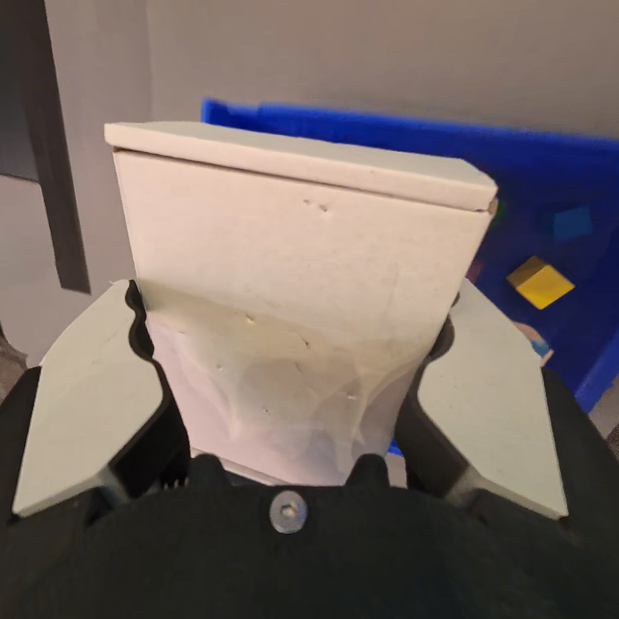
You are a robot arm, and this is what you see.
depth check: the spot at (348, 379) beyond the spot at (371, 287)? Yep.
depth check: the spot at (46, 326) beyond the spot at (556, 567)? Yep.
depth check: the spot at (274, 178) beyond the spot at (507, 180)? Nope.
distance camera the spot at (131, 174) 8.8 centimeters.
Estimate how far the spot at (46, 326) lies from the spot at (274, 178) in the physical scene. 51.4 centimeters.
